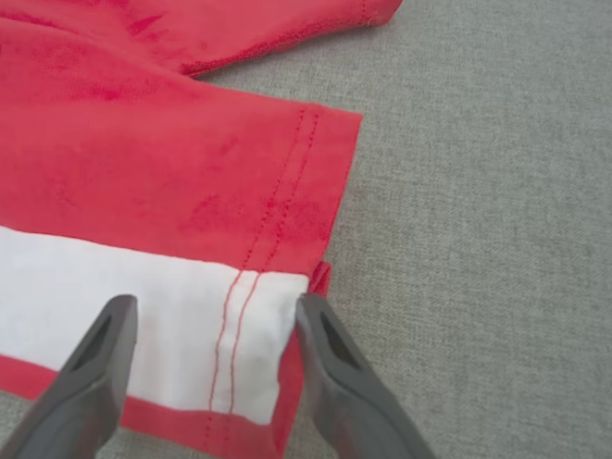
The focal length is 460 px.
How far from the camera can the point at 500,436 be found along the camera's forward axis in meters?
0.118

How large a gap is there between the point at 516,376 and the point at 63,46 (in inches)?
6.94

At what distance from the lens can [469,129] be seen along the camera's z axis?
0.560ft

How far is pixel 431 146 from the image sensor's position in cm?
16.4

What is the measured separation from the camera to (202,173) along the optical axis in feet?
0.452

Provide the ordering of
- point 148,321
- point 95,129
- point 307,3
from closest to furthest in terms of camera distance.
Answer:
point 148,321 < point 95,129 < point 307,3

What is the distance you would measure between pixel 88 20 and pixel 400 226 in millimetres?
155

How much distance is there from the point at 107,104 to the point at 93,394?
11.4cm

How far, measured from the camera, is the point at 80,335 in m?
0.116

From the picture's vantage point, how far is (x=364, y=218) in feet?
0.478

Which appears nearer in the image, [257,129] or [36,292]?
[36,292]

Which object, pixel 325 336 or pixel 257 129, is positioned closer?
pixel 325 336

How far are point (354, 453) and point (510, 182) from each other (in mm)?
116

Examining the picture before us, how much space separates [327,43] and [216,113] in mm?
67

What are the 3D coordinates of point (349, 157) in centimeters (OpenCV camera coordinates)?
(1.2, -2.1, 14.1)

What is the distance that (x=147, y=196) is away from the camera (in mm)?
135

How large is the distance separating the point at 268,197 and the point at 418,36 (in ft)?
0.365

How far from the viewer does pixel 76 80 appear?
5.99 inches

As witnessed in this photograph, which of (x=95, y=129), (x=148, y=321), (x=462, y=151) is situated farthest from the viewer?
(x=462, y=151)

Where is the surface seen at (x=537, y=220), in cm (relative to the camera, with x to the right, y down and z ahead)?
(7.0, -0.2, 15.2)

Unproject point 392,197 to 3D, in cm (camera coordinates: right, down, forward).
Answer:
(2.6, -1.0, 15.1)

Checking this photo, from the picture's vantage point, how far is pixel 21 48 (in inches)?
5.92

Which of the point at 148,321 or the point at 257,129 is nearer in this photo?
the point at 148,321
